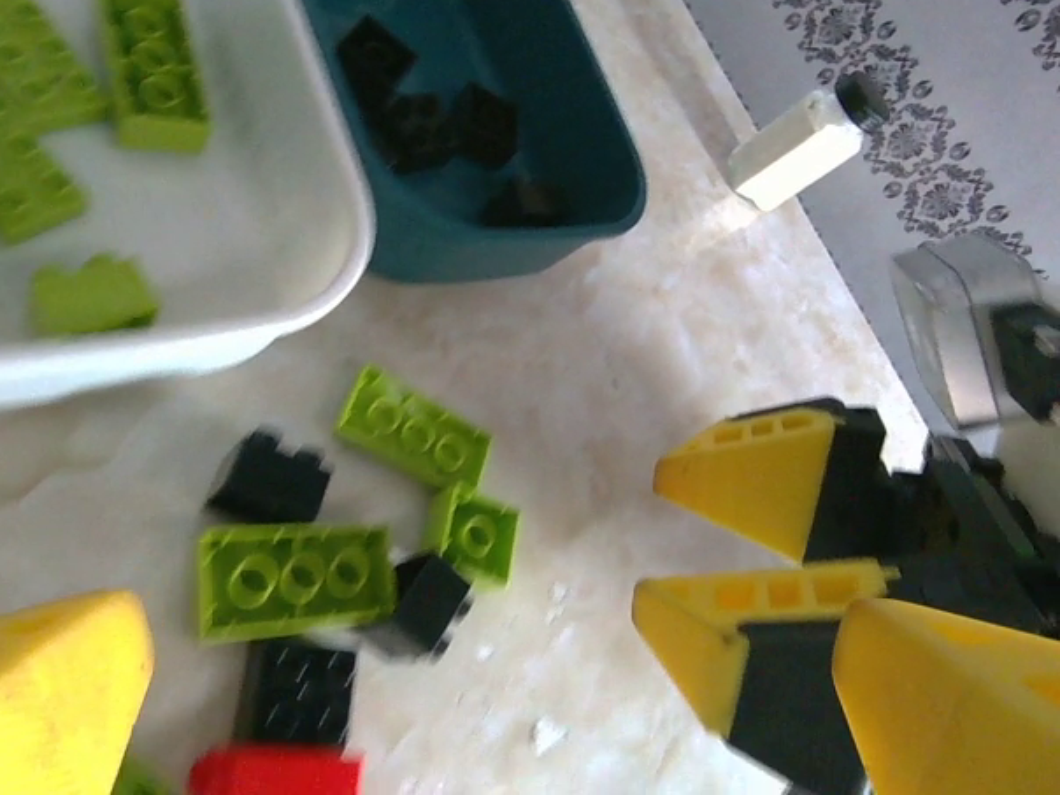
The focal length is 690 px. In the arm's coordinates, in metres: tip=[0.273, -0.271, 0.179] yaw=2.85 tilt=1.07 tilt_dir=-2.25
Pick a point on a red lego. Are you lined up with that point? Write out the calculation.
Red lego: at (239, 769)
Going straight down, the gripper lands at: (192, 694)
Gap right in the image ≈ 0.008 m
Gap up in the image ≈ -0.020 m
Image right, in the arm's axes = (cos(yaw), sin(yaw)) = (cos(2.85), sin(2.85)) = (-0.958, 0.287)
Image up, in the arm's axes = (-sin(yaw), cos(yaw)) = (-0.287, -0.958)
Move = gap right × image right + gap up × image up = 0.008 × (-0.958, 0.287) + (-0.020) × (-0.287, -0.958) = (-0.002, 0.021) m
Goal = tip + move = (0.273, -0.271) + (-0.002, 0.021) = (0.271, -0.250) m
Length of the move = √((-0.002)² + 0.021²) = 0.021 m
Lined up (within 0.02 m)? 0.021 ≥ 0.02, so no
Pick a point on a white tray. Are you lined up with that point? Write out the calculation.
White tray: at (250, 234)
Going straight down, the gripper lands at: (192, 694)
Gap right in the image ≈ -0.015 m, ignoring height (the point only appears right of the landing spot because of the viewpoint)
Gap up in the image ≈ 0.169 m
Image right, in the arm's axes = (cos(yaw), sin(yaw)) = (cos(2.85), sin(2.85)) = (-0.958, 0.287)
Image up, in the arm's axes = (-sin(yaw), cos(yaw)) = (-0.287, -0.958)
Move = gap right × image right + gap up × image up = -0.015 × (-0.958, 0.287) + 0.169 × (-0.287, -0.958) = (-0.034, -0.166) m
Goal = tip + move = (0.273, -0.271) + (-0.034, -0.166) = (0.239, -0.437) m
Length of the move = √((-0.034)² + (-0.166)²) = 0.169 m
Lined up (within 0.02 m)? 0.169 ≥ 0.02, so no
